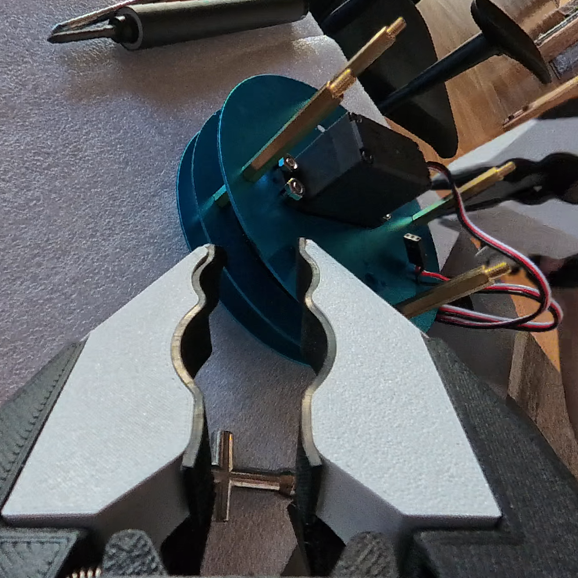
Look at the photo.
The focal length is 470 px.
Which has more distance from the camera: the spot at (213,431) or the spot at (140,436)?
the spot at (213,431)
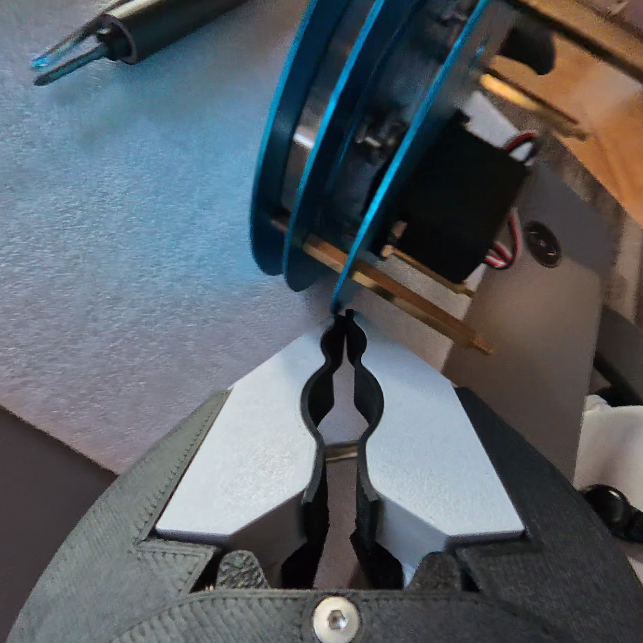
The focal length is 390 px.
Which has more distance from the camera: the spot at (532,139) or the spot at (85,529)?
the spot at (532,139)
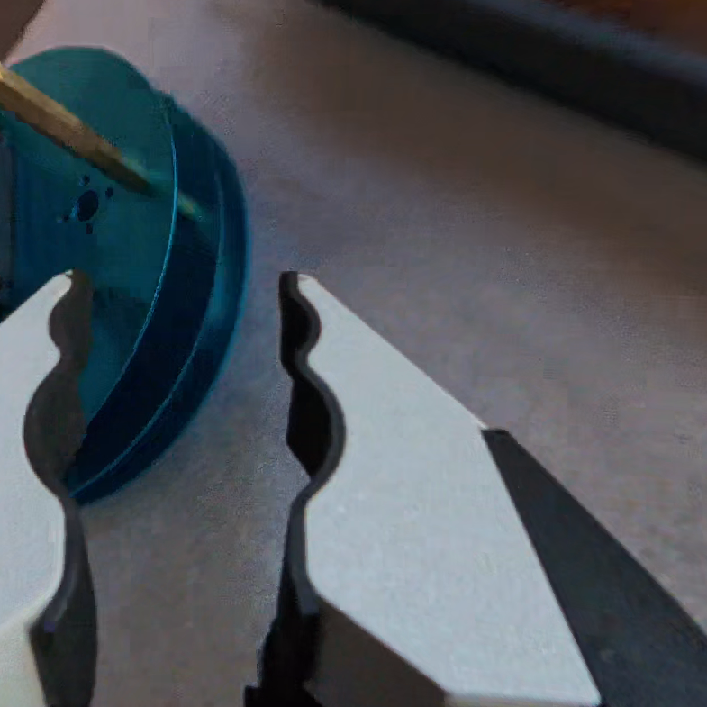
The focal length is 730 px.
Which has more distance from the camera: the spot at (319,104) or the spot at (612,111)?
the spot at (319,104)
